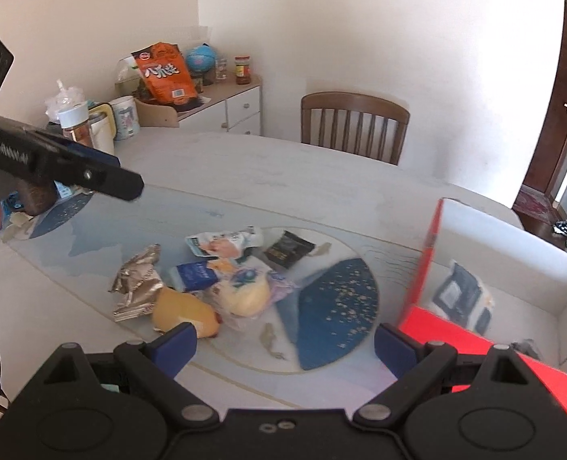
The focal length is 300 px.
What distance separates point (492, 358) from the packet @ (465, 297)?
A. 29.8 cm B. 14.1 cm
Answer:
A
Has the packet @ (465, 297) got more than 15 cm of space between it and the camera?
A. Yes B. No
Answer:
A
In terms of distance from the camera, does point (492, 358) exceed point (144, 195)?
A. No B. Yes
Answer:
A
Which of point (469, 224) and point (328, 0) is at the greater distance from the camera?
A. point (469, 224) B. point (328, 0)
Answer:
B
Tell me the distance from the camera to point (278, 170).
A. 20.0 cm B. 11.1 cm C. 64.6 cm D. 35.9 cm
Answer:
C
dist point (278, 170) to point (328, 0)?
A. 94.2 cm B. 190.4 cm C. 133.9 cm
Answer:
A
